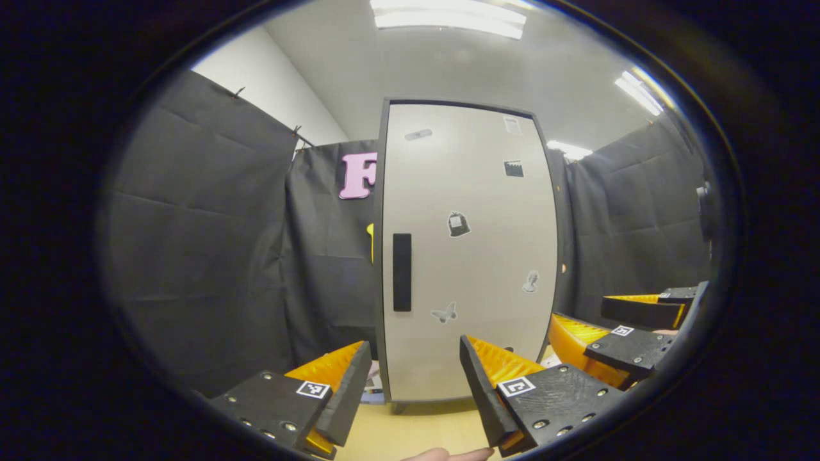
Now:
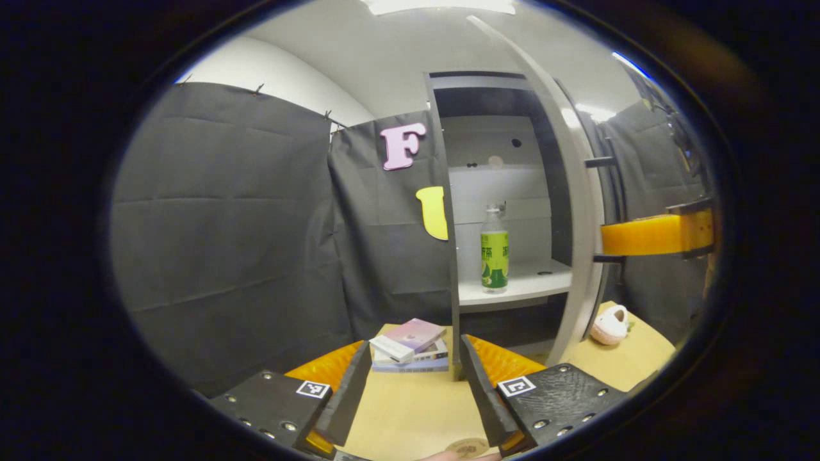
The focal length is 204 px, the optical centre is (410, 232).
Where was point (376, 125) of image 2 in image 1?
[340, 148]
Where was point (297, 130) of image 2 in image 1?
[263, 144]
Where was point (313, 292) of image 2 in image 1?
[254, 315]
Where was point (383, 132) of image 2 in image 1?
[345, 157]
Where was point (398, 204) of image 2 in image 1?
[347, 236]
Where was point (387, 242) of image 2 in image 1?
[331, 273]
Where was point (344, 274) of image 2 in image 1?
[286, 299]
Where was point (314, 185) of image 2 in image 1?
[268, 204]
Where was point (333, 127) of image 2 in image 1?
[299, 144]
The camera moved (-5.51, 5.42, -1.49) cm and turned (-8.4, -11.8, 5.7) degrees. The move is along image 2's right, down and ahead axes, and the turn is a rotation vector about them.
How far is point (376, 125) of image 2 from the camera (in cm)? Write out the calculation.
Match in image 1: (340, 148)
Lens distortion: too large to triangulate
Depth ≈ 114.7 cm
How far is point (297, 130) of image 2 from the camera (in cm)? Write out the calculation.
Match in image 1: (263, 144)
Lens distortion: too large to triangulate
Depth ≈ 90.8 cm
